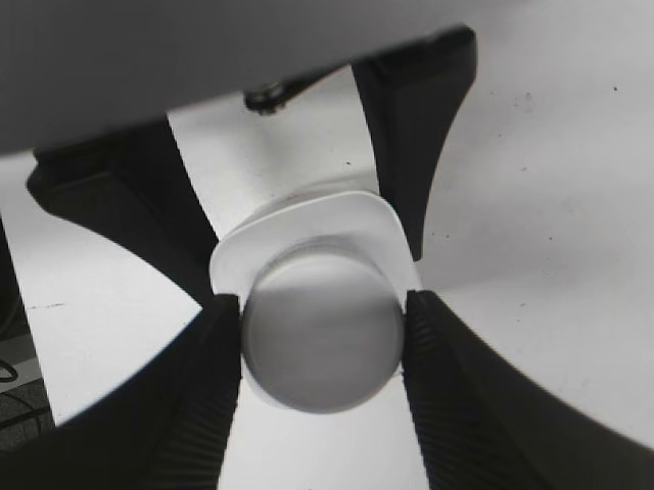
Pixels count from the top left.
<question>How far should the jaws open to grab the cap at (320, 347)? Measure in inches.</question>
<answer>1.5 inches or so.</answer>
